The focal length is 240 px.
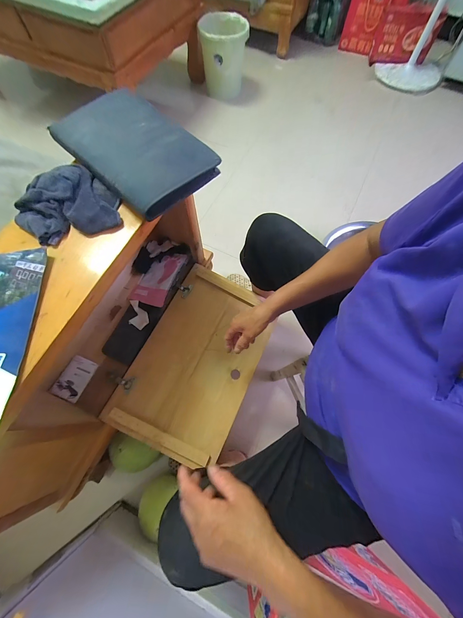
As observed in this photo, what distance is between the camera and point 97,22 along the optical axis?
2.697 ft

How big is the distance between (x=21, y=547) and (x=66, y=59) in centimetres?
182.6

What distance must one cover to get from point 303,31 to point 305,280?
2.240m

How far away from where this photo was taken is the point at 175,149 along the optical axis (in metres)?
0.406

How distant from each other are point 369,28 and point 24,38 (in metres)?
1.840

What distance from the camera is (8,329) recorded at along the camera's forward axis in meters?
0.318

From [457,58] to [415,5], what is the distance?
1.243 ft

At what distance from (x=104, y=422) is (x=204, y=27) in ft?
6.472

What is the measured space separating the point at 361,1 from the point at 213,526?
2.327 m

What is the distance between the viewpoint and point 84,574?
1.515 feet

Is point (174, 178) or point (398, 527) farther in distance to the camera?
point (174, 178)

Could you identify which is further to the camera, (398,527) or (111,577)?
(111,577)

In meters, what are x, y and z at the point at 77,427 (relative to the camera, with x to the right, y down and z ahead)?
(-0.312, 0.239, 0.494)

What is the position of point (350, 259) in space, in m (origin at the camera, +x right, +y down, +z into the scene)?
(0.192, -0.080, 0.394)

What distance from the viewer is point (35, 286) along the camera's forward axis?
33.6 cm

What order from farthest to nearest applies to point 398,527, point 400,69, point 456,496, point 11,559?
1. point 400,69
2. point 11,559
3. point 398,527
4. point 456,496

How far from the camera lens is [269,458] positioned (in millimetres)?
414

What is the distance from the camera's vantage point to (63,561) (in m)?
0.462

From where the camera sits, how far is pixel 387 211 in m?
1.825

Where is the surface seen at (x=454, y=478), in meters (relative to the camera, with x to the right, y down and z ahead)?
(0.145, 0.110, 0.159)

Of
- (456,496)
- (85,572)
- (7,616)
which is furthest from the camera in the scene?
(85,572)

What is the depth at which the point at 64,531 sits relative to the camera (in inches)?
29.21

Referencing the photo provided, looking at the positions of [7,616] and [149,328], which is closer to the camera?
[7,616]
